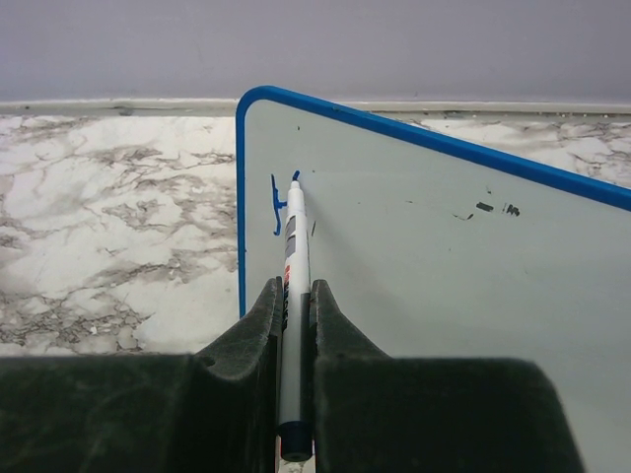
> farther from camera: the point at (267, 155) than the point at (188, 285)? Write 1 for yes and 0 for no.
0
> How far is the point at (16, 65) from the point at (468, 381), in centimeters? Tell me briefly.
~74.2 centimeters
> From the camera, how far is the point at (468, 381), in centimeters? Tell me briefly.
Depth: 3.4 centimeters.
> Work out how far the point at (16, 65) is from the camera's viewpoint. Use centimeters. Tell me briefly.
It's about 55.7 centimeters away.
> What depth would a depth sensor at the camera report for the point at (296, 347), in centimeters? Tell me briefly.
10.7 centimeters from the camera.
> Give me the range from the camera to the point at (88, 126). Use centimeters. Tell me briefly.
It's about 54.0 centimeters away.
